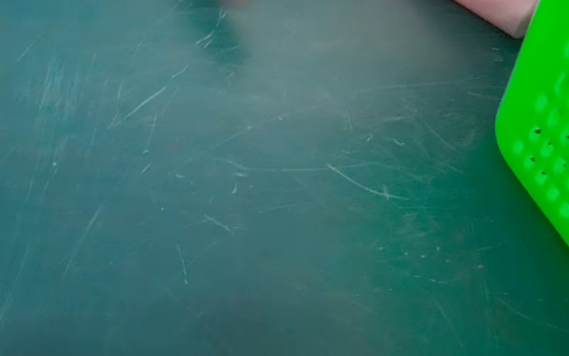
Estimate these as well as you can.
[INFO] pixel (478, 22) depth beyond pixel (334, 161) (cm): 6.8
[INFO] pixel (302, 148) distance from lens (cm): 21.6
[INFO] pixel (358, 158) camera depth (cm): 21.8
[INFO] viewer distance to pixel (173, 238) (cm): 18.2
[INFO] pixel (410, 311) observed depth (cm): 18.3
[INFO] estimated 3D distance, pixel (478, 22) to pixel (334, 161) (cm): 13.4
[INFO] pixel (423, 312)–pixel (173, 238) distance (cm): 9.4
